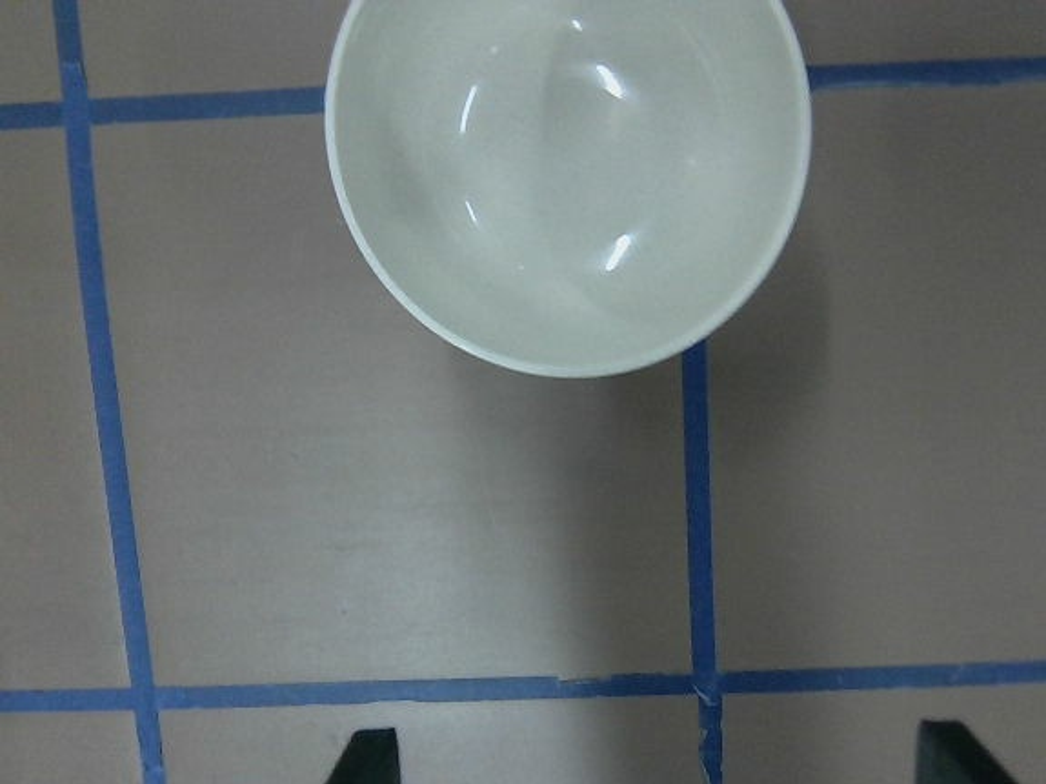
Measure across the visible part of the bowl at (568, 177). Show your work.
Physical span ≈ 14.4 cm
Opposite edges: (335, 188), (803, 188)
Span in pixels = 803 - 335 = 468 px
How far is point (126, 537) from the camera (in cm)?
35.1
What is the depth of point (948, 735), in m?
0.135
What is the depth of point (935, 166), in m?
0.328
